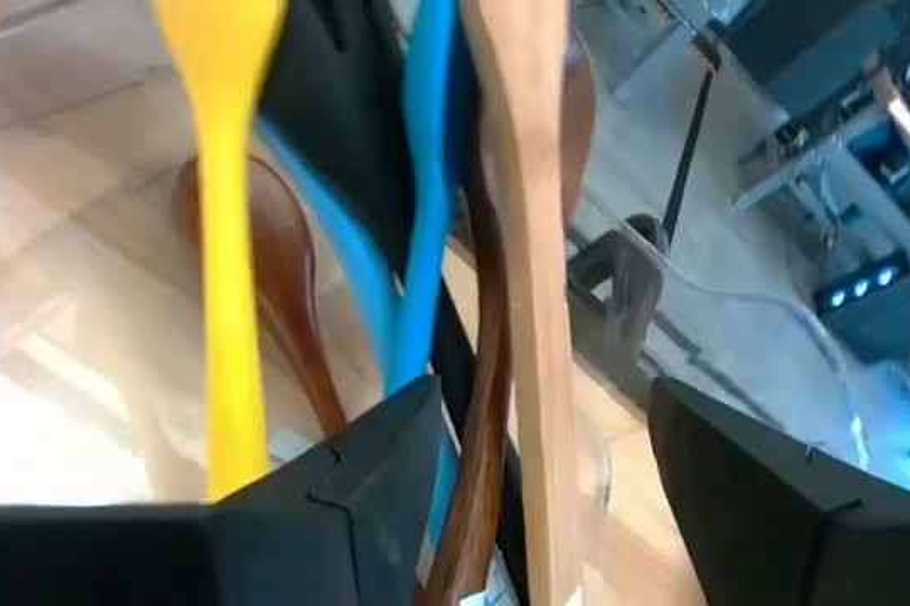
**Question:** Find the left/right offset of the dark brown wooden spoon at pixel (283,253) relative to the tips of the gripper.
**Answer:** It comes to 3.5 inches left.

